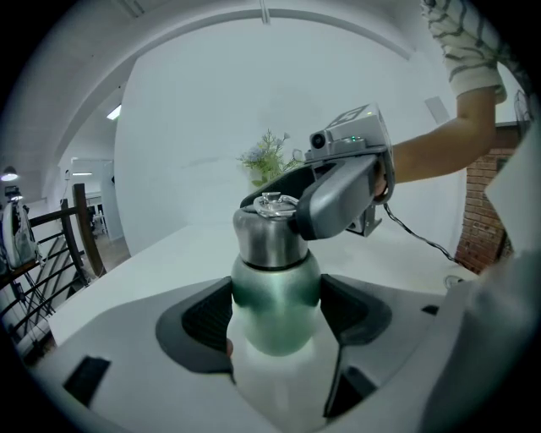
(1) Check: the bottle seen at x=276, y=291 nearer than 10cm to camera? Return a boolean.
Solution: True
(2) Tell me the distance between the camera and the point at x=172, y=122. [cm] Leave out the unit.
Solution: 43.8
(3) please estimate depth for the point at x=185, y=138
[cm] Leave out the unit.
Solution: 46.4
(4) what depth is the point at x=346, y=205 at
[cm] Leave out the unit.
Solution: 6.3
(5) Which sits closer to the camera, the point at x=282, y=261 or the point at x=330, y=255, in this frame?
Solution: point at x=282, y=261
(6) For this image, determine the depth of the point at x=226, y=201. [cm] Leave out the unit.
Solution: 53.8
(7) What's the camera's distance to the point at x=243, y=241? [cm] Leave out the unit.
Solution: 8.5
